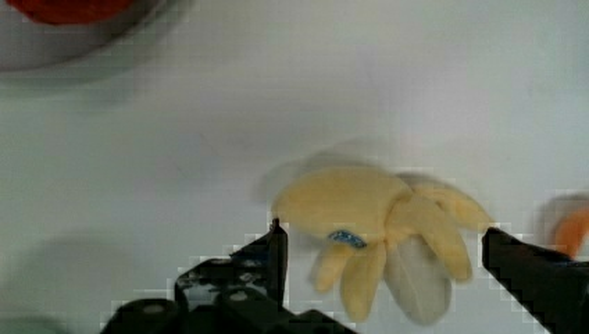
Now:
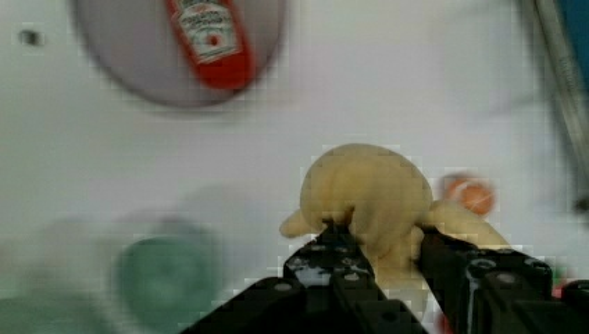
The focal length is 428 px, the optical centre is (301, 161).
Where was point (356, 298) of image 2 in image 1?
on the gripper
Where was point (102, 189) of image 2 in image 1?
out of view
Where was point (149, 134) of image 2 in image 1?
out of view
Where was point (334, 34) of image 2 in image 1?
out of view
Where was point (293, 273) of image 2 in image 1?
on the gripper
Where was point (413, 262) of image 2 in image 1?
moved
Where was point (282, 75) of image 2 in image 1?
out of view
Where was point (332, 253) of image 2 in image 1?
on the gripper
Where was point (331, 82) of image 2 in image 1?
out of view
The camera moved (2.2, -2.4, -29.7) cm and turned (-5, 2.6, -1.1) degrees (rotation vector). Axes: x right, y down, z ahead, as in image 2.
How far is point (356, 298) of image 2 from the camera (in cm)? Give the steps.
In image 1: it moves with the camera, so can't triangulate
Depth ≈ 10.0 cm
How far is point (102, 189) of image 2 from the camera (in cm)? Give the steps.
In image 1: out of view, so can't triangulate
Depth ≈ 48.3 cm
